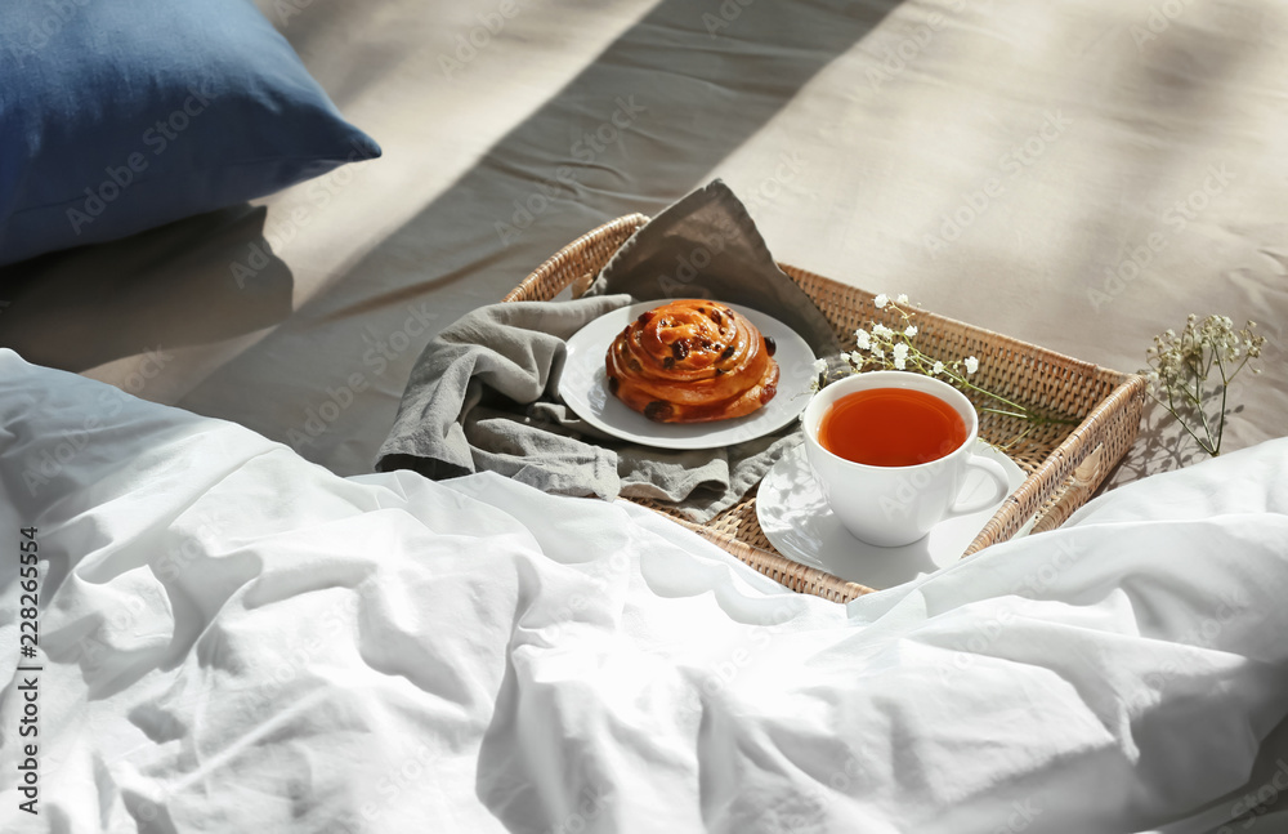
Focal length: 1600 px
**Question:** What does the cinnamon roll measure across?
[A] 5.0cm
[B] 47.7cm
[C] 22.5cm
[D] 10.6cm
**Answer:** D

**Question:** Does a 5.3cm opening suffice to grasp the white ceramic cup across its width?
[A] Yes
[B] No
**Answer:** B

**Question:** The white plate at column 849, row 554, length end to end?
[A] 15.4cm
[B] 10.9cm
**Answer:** A

